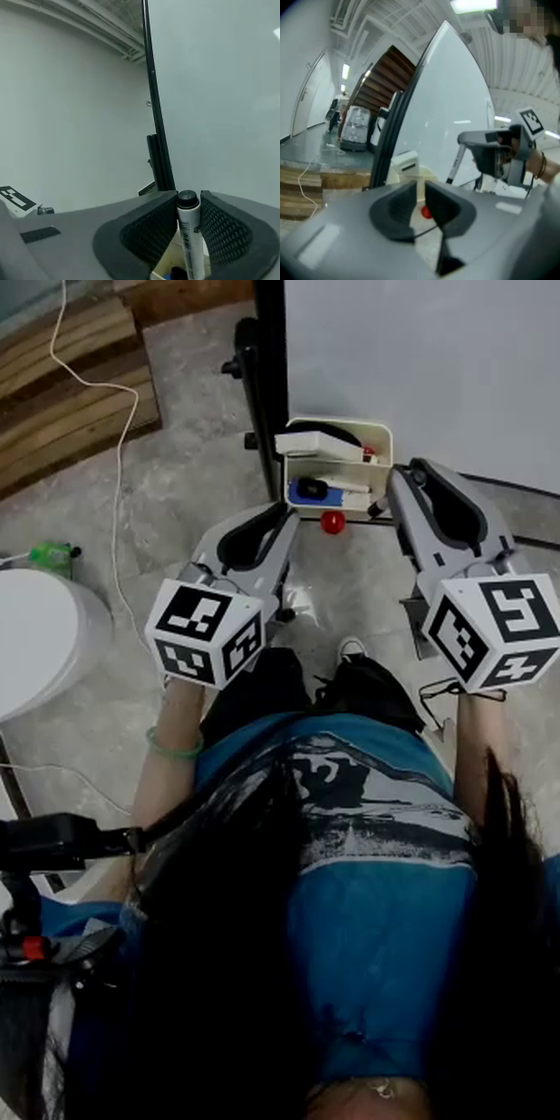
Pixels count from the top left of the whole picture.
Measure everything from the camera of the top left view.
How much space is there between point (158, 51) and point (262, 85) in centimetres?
19.2

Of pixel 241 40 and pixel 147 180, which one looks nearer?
pixel 241 40

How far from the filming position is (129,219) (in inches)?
2.96

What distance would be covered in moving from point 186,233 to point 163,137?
0.539 feet

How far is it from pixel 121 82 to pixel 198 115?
210.4 centimetres

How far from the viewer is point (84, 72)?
157.5 centimetres

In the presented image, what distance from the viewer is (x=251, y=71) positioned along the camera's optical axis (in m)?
0.11

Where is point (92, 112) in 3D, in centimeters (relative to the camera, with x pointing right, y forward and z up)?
(-56.8, 164.6, 31.4)

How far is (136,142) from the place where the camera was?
85.59 inches

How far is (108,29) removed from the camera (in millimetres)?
1480

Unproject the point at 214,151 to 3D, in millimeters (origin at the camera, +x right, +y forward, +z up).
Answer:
(98, 166, -18)

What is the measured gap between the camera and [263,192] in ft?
0.39

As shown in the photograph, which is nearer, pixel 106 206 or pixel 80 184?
pixel 106 206

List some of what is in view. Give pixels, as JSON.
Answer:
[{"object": "white marker", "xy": [188, 247]}]

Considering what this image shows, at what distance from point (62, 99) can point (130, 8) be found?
1.44 m

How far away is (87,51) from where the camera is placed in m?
1.61

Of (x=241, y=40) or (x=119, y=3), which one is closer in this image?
(x=241, y=40)

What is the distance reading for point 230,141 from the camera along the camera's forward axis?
0.14 metres
